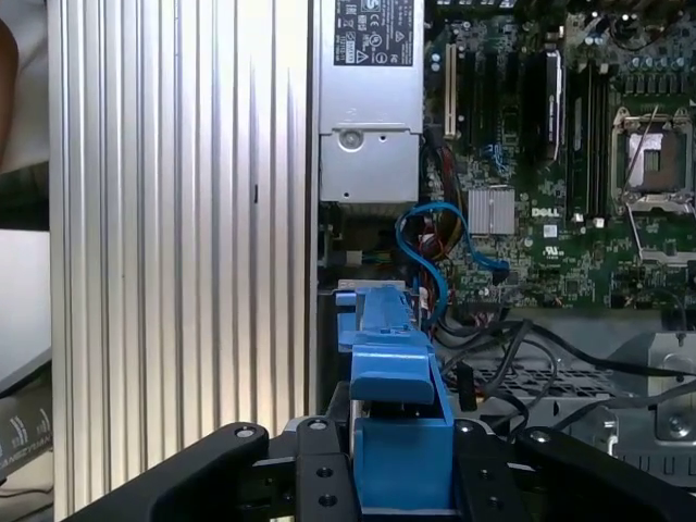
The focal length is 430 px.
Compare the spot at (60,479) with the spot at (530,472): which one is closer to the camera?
the spot at (530,472)
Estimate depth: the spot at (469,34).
0.409 m
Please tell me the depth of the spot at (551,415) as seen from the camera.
0.339 m
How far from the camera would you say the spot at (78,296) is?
0.447 m
